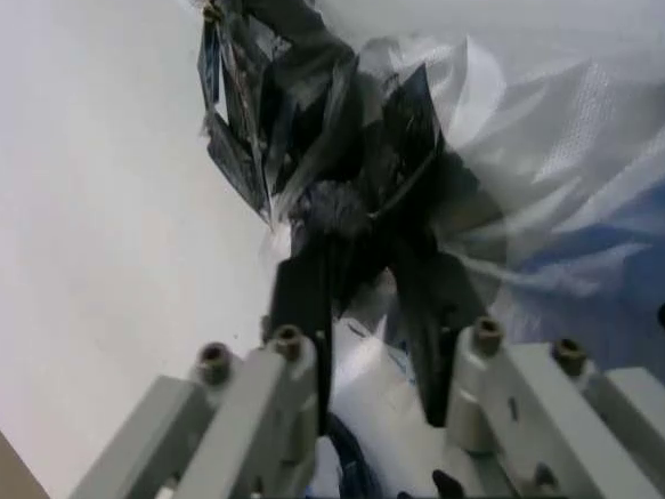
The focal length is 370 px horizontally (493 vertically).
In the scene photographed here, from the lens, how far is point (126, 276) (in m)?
0.27

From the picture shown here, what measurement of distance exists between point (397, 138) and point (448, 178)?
0.02 meters

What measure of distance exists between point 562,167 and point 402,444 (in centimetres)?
9.0

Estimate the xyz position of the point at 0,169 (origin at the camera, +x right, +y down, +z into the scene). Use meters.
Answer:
(-0.278, -0.050, 0.297)

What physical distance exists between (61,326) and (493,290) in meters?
0.39

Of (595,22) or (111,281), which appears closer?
(595,22)

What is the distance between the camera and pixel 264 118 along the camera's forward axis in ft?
0.38

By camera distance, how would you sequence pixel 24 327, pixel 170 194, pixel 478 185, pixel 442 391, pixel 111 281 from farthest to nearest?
pixel 24 327 → pixel 111 281 → pixel 170 194 → pixel 478 185 → pixel 442 391

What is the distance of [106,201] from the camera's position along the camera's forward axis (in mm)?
245

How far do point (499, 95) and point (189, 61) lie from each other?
13.9cm

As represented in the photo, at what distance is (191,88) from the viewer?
18.1 cm

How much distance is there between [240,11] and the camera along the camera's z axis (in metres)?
0.12

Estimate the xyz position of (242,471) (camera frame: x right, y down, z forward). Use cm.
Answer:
(-1.5, 2.7, 6.0)

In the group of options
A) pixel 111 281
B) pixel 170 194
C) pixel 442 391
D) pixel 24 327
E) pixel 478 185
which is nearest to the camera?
pixel 442 391

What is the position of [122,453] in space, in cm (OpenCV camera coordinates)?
(-3.7, 2.7, 6.4)

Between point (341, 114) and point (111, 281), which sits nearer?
point (341, 114)

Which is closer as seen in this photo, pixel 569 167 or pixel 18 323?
pixel 569 167

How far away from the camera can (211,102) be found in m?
0.14

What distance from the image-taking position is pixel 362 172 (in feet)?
0.38

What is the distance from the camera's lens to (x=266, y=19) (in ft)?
0.40

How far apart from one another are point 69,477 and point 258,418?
2.022 feet

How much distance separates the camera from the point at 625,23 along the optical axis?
0.10 meters

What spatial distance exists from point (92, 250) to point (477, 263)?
0.28 metres
